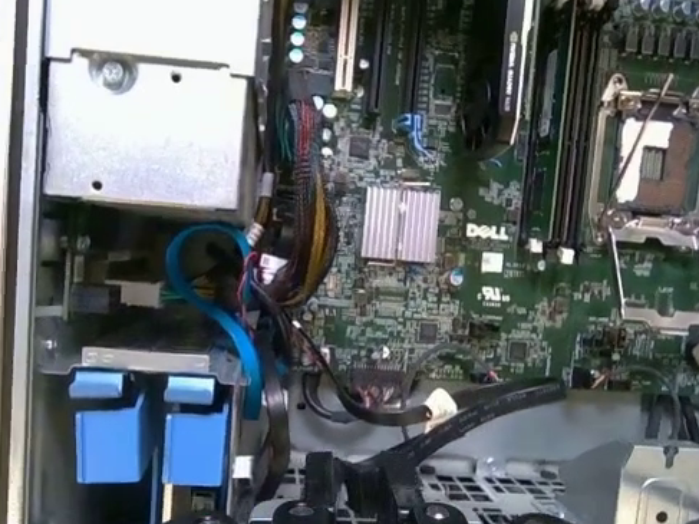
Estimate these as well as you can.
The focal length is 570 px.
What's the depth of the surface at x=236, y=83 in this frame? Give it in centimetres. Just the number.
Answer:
18.5
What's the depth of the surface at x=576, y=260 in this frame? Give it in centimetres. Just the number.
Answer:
34.3
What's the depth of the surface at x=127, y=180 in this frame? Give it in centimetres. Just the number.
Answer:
18.0
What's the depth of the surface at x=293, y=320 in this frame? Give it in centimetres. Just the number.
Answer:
33.0
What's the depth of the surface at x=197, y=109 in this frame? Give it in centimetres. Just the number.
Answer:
18.3
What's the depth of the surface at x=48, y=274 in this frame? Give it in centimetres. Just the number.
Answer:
19.4
